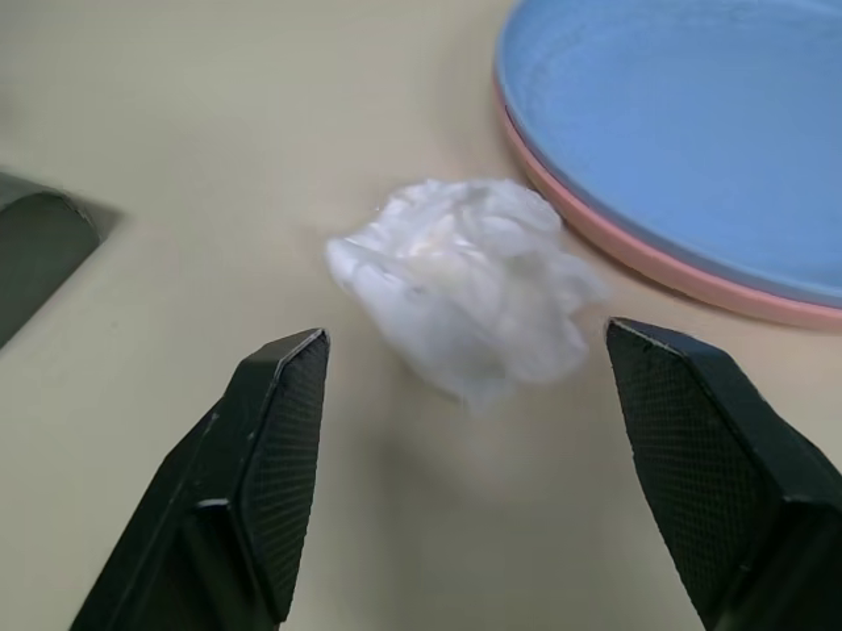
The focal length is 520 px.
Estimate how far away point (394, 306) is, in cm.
14.7
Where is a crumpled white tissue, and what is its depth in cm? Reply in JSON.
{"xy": [461, 283], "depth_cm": 15.2}
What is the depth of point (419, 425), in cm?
14.2
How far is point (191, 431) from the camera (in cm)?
6.6
